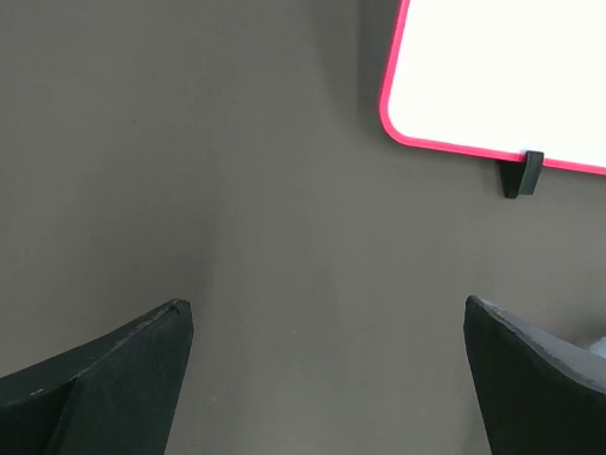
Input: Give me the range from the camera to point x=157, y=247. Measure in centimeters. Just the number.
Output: 27.8
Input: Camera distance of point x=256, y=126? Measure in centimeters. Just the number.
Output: 31.5
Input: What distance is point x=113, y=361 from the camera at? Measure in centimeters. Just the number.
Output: 9.8
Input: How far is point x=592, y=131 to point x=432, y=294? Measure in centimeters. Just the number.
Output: 16.8
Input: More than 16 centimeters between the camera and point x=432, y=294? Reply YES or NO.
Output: YES.
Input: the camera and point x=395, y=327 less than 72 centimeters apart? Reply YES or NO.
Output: YES.
